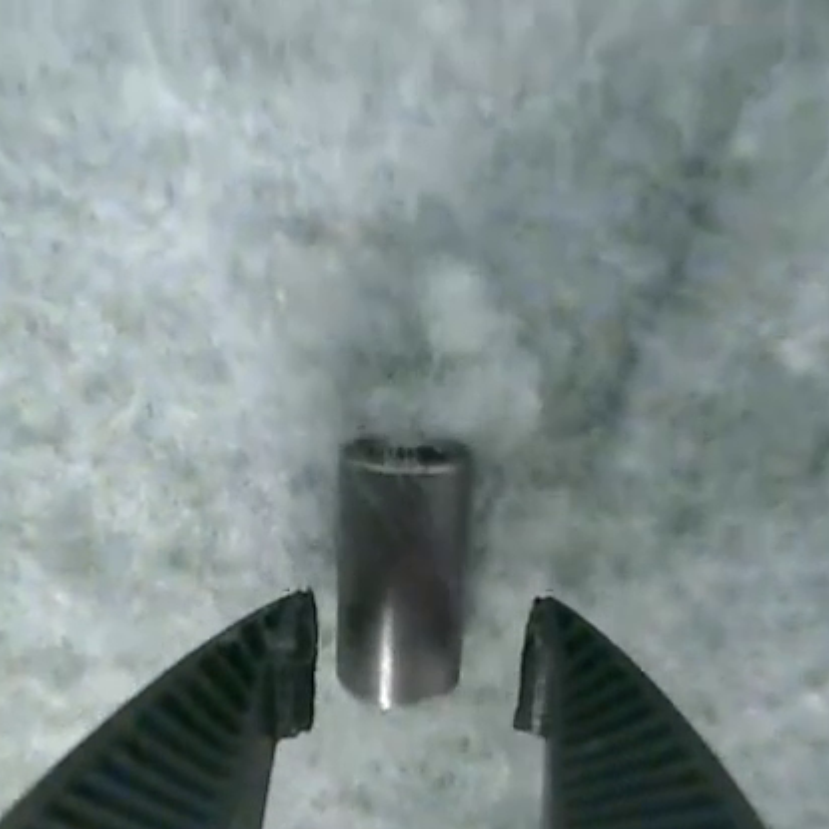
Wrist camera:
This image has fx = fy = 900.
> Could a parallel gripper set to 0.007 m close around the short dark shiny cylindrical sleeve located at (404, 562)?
No.
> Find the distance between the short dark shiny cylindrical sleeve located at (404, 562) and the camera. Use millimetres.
About 122 mm.
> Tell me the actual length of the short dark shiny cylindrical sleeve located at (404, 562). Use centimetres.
Probably 3.6 cm.
